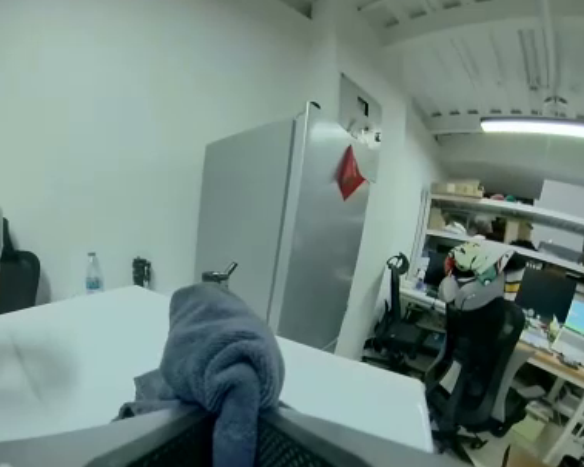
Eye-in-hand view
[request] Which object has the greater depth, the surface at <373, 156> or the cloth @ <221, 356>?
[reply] surface at <373, 156>
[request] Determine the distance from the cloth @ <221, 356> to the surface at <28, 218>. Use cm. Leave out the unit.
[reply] 114.6
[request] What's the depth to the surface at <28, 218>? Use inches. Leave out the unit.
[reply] 23.3
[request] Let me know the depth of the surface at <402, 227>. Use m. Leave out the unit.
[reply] 2.490
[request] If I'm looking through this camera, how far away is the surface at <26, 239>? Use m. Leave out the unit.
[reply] 0.584
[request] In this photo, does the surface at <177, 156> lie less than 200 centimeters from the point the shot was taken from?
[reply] Yes.
